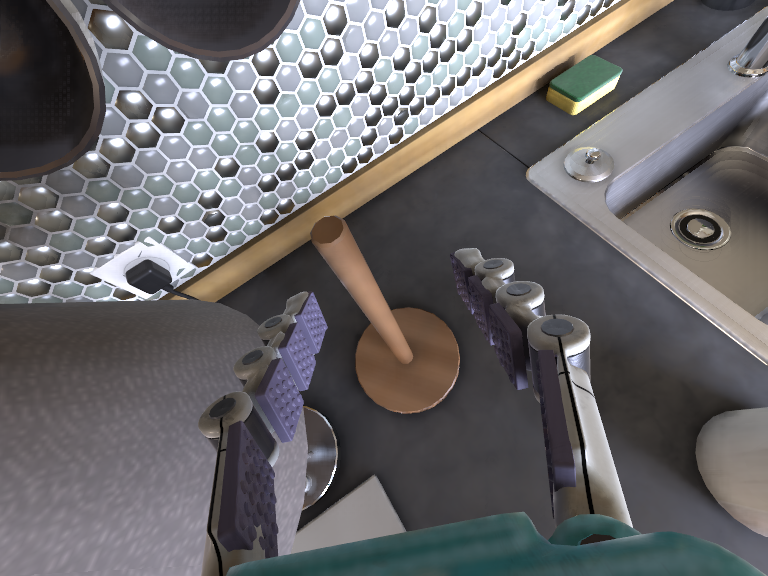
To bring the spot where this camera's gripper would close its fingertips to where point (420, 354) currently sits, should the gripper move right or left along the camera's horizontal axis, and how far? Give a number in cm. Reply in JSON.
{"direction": "right", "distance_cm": 4.5}

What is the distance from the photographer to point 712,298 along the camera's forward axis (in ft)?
1.266

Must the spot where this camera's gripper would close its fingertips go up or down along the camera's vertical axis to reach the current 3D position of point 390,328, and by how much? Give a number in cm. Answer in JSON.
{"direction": "down", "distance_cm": 2.7}

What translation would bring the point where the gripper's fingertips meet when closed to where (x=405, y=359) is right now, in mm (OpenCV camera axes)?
(25, 77, 241)

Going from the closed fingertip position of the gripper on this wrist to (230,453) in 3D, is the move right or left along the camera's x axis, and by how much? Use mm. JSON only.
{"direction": "left", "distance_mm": 39}

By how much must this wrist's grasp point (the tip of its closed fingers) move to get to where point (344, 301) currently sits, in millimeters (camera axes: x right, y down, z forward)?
(-60, 12, 335)

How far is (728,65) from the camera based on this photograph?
518 millimetres

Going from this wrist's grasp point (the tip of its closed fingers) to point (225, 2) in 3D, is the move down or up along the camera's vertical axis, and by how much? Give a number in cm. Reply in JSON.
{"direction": "up", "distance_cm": 17.0}

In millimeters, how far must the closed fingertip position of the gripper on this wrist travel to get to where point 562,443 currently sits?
97

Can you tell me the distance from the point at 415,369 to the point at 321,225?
0.286 metres

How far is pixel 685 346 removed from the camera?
37.3 cm

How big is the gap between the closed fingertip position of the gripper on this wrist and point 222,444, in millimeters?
85

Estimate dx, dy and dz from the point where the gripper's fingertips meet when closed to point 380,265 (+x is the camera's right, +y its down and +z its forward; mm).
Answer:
(-7, -43, 348)

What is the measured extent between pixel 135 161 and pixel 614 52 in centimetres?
77.3

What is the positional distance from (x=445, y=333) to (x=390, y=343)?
0.393 feet

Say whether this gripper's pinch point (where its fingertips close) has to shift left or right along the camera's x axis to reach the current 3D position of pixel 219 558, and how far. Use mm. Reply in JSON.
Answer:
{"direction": "left", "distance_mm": 33}

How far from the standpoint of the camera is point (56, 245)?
0.350 metres

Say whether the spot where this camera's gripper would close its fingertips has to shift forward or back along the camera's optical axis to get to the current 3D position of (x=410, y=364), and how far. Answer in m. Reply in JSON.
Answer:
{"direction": "forward", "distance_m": 0.262}

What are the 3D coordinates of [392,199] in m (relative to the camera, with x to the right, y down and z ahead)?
(0.014, -0.149, 0.546)

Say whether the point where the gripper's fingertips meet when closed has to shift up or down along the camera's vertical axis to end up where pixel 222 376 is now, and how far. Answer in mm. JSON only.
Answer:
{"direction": "down", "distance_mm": 36}
